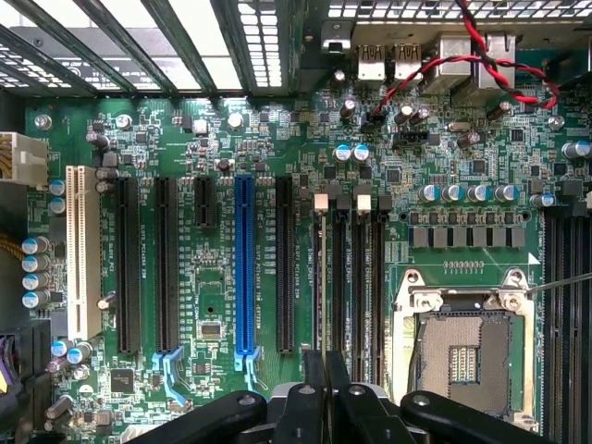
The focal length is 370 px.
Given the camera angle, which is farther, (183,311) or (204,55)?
(183,311)

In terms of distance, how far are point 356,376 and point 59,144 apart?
0.20 m

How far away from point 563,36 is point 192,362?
0.24m

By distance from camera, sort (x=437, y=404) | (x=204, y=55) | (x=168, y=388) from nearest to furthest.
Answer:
(x=437, y=404)
(x=204, y=55)
(x=168, y=388)

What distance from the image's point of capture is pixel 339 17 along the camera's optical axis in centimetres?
15.3

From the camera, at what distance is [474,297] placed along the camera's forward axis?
193mm

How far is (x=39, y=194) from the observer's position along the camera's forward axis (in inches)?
7.44

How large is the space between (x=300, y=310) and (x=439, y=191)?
98mm

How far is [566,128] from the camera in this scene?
19.3 cm

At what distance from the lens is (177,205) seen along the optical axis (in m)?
0.19

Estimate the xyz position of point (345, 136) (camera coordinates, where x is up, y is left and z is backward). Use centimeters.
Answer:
(4.7, -2.7, -19.2)

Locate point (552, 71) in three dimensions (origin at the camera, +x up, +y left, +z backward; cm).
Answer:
(8.1, -13.5, -18.8)

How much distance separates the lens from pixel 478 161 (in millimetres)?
192

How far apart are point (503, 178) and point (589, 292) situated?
75 millimetres

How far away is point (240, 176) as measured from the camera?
184mm

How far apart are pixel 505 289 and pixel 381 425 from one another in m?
0.15

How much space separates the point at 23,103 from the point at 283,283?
16.5 cm

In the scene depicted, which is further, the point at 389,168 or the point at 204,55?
the point at 389,168

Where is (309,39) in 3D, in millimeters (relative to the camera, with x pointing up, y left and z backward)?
(87, -7, -169)

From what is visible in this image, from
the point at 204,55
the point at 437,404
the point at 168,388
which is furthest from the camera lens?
the point at 168,388

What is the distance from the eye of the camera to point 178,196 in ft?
0.63

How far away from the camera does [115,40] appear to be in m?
0.13
